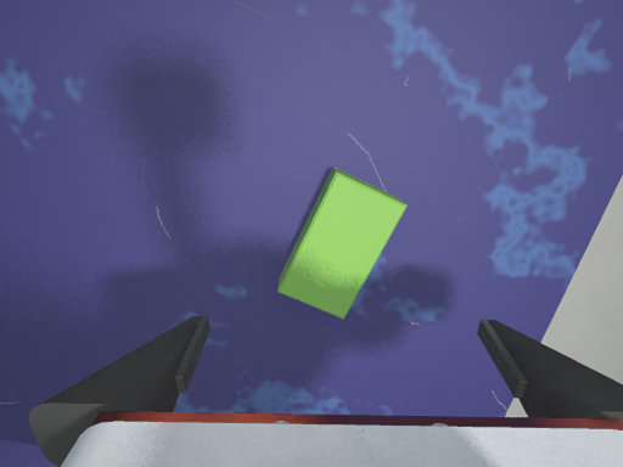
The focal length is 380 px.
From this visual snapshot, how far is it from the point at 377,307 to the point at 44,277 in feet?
0.601

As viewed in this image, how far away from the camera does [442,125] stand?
0.610 ft

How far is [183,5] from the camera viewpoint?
16.8 cm

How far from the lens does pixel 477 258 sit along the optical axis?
20.7cm

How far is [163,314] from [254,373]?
64 mm

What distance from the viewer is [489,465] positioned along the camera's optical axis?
0.237 ft

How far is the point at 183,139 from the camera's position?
18.6 cm

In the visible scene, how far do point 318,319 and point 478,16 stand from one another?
0.169 metres

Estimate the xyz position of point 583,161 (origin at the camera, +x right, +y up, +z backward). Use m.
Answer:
(0.137, 0.036, -0.192)

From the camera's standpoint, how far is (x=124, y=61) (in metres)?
0.175

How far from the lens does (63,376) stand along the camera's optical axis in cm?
22.6

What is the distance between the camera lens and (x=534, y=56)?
177mm

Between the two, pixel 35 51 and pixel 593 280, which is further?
pixel 593 280

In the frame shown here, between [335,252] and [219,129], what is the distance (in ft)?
0.267

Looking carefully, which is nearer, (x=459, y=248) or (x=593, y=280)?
(x=459, y=248)

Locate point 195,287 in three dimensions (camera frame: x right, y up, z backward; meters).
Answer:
(-0.064, -0.030, -0.210)

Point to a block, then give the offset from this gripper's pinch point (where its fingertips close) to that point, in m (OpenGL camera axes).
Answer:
(340, 243), offset (0.003, 0.027, -0.049)

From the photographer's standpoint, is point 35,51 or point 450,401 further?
point 450,401
